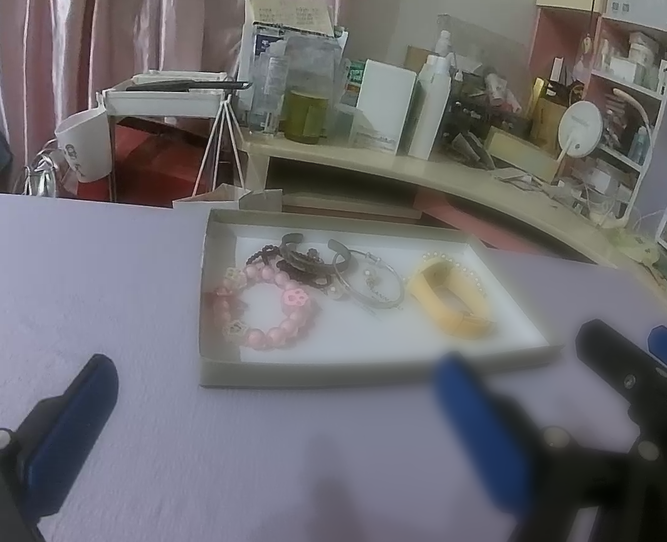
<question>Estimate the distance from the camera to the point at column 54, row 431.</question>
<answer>approximately 62 millimeters</answer>
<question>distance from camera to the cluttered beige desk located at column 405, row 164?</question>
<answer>approximately 765 millimeters</answer>
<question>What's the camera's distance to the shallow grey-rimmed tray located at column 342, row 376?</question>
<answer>approximately 233 millimeters</answer>
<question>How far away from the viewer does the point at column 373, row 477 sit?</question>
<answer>approximately 193 millimeters</answer>
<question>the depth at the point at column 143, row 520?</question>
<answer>approximately 139 millimeters</answer>
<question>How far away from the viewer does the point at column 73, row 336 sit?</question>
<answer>approximately 214 millimeters</answer>
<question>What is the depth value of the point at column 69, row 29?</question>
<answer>approximately 627 millimeters</answer>
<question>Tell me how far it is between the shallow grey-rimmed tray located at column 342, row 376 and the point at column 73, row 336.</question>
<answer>approximately 181 millimeters</answer>
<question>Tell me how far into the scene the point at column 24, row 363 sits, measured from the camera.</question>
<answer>approximately 182 millimeters</answer>
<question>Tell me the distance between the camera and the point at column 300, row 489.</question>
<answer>approximately 178 millimeters</answer>
